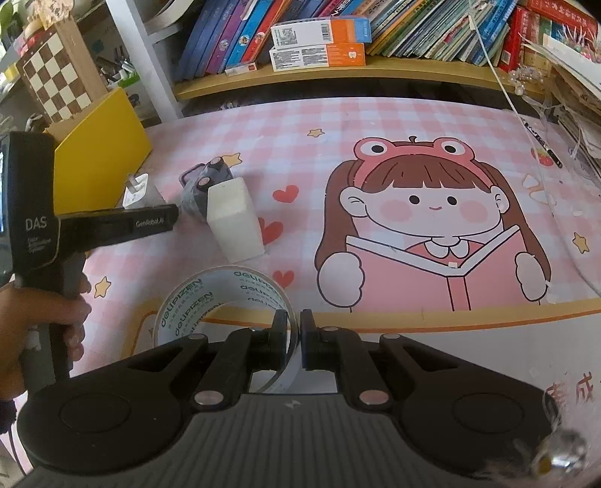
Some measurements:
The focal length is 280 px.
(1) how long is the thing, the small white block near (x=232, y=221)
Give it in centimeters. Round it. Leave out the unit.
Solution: 6
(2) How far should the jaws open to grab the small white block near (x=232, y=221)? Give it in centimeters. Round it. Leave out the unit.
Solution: 3
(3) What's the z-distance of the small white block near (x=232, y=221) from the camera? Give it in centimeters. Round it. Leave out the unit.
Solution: 19
